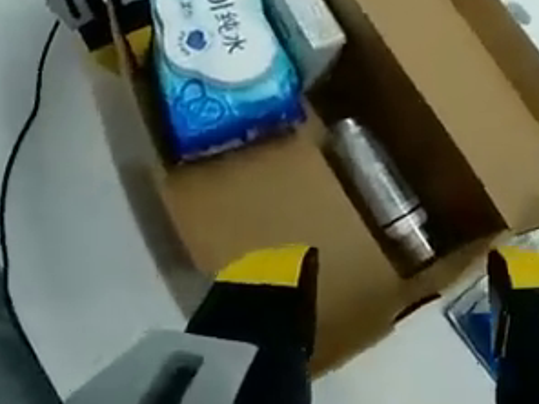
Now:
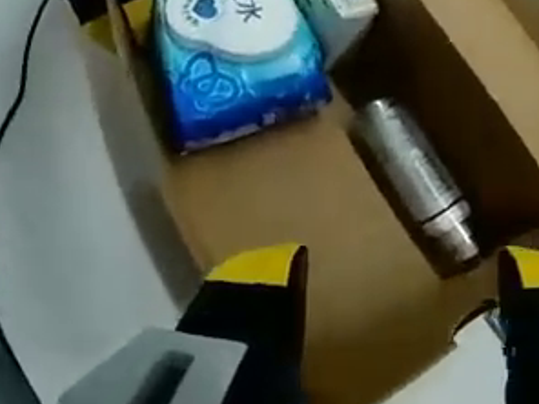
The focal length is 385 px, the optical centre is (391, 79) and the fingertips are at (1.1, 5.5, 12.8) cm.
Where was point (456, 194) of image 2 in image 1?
[414, 202]
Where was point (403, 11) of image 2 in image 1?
[367, 41]
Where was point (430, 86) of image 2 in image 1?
[392, 107]
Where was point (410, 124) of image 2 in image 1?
[374, 142]
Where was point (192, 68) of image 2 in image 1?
[185, 92]
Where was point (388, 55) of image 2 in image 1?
[356, 79]
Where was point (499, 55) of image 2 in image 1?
[458, 79]
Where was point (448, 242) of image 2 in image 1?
[408, 245]
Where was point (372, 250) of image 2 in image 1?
[343, 249]
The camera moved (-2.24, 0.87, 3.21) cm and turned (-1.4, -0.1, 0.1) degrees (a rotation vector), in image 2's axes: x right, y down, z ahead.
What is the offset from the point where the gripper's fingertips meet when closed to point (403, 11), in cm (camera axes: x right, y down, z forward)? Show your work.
Match in image 1: (367, 41)
Lens distortion: small
With the camera's turn undone = (367, 41) rotated by (1.4, 0.1, -0.1) degrees = (368, 32)
Parallax in x = 368 − 403 = -35 px
Pixels from centre = 368 − 391 = -23 px
Depth = (focal length × move right − pixels from centre × move ahead) ÷ parallax = (385 × (-2.24) − (-23) × 3.21) ÷ (-35) = (-862.4 − (-73.83)) ÷ (-35) = -788.57 ÷ (-35) = 22.5 cm
Right of the camera = (x − centre x) × depth ÷ focal length = (403 − 391) × 22.5 ÷ 385 = 0.7 cm
Down from the camera = (y − centre y) × depth ÷ focal length = (11 − 79) × 22.5 ÷ 385 = -4.0 cm
Offset = (right, down, depth) − fingertips = (0.7, -4.0, 22.5) − (1.1, 5.5, 12.8) = (-0.4, -9.5, 9.7) cm
If I closed now, would that point be between the fingertips? no
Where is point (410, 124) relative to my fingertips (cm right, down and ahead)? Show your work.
Match in image 1: (374, 142)
Lens distortion: small
With the camera's turn undone = (374, 142) rotated by (1.4, 0.1, -0.1) degrees = (375, 132)
Parallax in x = 375 − 410 = -35 px
Pixels from centre = 375 − 391 = -16 px
Depth = (focal length × move right − pixels from centre × move ahead) ÷ parallax = (385 × (-2.24) − (-16) × 3.21) ÷ (-35) = (-862.4 − (-51.36)) ÷ (-35) = -811.04 ÷ (-35) = 23.2 cm
Right of the camera = (x − centre x) × depth ÷ focal length = (410 − 391) × 23.2 ÷ 385 = 1.1 cm
Down from the camera = (y − centre y) × depth ÷ focal length = (124 − 79) × 23.2 ÷ 385 = 2.7 cm
Offset = (right, down, depth) − fingertips = (1.1, 2.7, 23.2) − (1.1, 5.5, 12.8) = (0.0, -2.8, 10.4) cm
If I closed now, would that point be between the fingertips? no
